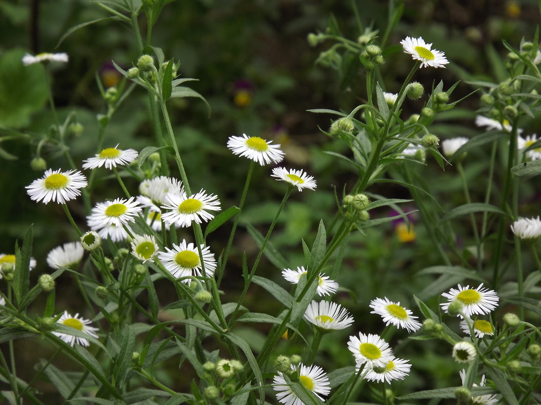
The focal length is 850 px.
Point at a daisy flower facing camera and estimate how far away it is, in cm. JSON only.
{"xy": [56, 186], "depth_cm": 25.2}
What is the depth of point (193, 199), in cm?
24.0
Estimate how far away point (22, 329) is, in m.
0.23
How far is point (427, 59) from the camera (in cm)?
24.1
